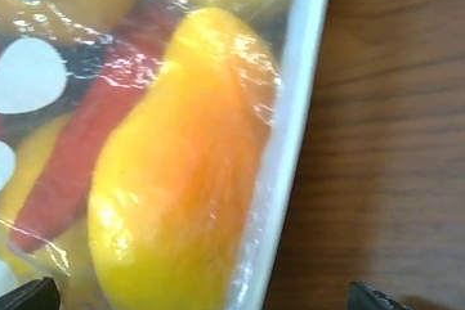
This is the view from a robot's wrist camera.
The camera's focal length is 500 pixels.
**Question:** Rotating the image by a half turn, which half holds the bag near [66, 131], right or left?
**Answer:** Right

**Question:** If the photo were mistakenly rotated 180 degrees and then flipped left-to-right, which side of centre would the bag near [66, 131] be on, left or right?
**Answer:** Left

